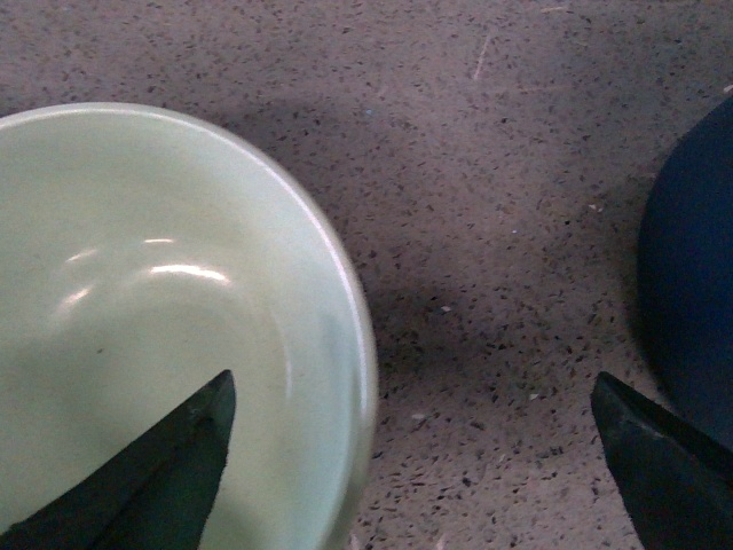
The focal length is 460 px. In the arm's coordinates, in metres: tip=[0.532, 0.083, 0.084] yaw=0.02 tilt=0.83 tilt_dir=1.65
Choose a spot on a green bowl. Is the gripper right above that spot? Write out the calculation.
Green bowl: pixel (166, 258)
Where the gripper would land: (400, 394)
Offset right in the image ~ -0.073 m
Offset up in the image ~ 0.040 m
Image right, in the arm's axes = (cos(yaw), sin(yaw)) = (cos(0.02), sin(0.02)) = (1.000, 0.020)
Image up, in the arm's axes = (-sin(yaw), cos(yaw)) = (-0.020, 1.000)
Move = offset right * image right + offset up * image up = -0.073 * (1.000, 0.020) + 0.040 * (-0.020, 1.000) = (-0.074, 0.039) m
New position = tip + move = (0.532, 0.083) + (-0.074, 0.039) = (0.458, 0.122) m
Distance to move = sqrt((-0.074)**2 + 0.039**2) = 0.084 m
Lined up (within 0.02 m)? 0.084 >= 0.02, so no
